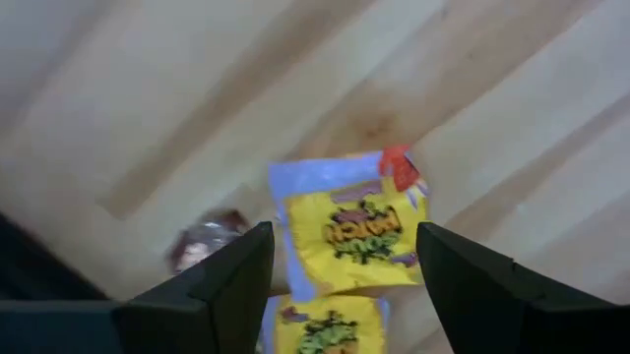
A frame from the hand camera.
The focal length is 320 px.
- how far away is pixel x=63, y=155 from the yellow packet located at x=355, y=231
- 6.2 in.
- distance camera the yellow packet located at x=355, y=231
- 6.5 in.
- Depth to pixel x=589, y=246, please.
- 6.9 in.
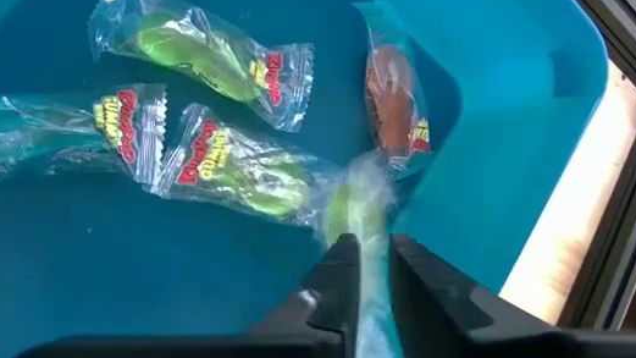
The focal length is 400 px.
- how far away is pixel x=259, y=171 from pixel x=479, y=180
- 3.5 in.
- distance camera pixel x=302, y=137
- 6.6 in.
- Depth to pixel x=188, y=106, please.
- 6.0 in.
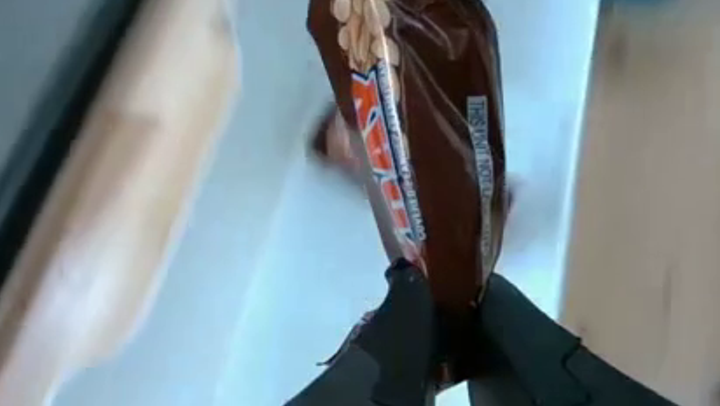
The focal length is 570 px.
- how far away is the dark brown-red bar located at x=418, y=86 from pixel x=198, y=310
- 6.3 in.
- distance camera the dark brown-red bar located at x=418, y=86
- 3.5 in.
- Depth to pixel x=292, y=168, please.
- 10.4 in.
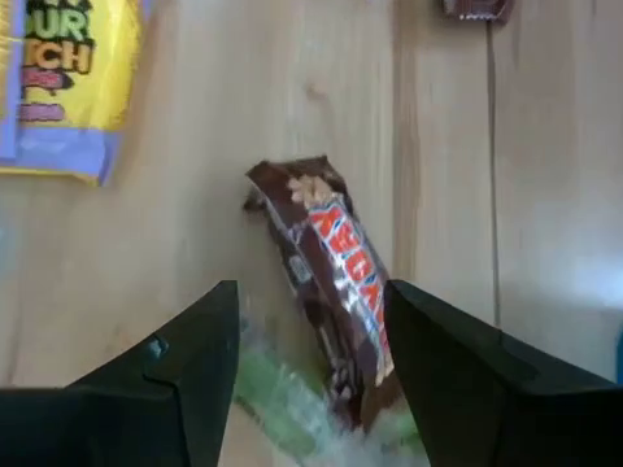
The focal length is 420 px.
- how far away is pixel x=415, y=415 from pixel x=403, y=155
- 4.3 in.
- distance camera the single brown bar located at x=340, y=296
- 5.4 in.
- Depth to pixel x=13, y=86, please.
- 5.1 in.
